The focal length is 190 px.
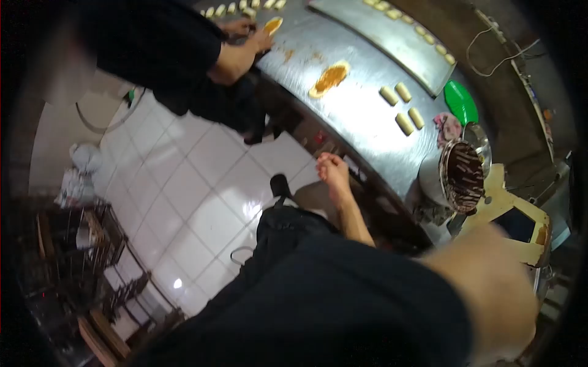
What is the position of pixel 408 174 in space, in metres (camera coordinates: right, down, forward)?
(0.395, -0.072, 0.571)

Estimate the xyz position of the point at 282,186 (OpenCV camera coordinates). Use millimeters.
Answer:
(-91, -59, 1390)

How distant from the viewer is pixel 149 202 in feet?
4.59

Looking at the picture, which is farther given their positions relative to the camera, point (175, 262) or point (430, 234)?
point (175, 262)

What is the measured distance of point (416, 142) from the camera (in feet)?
1.85

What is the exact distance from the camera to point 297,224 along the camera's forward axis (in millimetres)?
458

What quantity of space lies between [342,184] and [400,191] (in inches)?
11.20

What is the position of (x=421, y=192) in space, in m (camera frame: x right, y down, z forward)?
(0.439, -0.009, 0.550)

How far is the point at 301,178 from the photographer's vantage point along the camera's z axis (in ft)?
4.42

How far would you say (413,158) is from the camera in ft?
1.87

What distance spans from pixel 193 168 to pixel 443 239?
1730 millimetres

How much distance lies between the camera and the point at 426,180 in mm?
544

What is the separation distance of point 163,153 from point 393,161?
172.0 centimetres

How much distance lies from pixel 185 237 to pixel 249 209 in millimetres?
646

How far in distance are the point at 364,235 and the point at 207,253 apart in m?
1.34

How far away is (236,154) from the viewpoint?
55.08 inches

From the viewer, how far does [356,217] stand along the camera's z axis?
0.41 m

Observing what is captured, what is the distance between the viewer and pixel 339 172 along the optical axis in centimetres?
44.9

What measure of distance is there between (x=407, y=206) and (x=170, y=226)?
5.791 ft

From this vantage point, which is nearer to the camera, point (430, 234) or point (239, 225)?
point (430, 234)
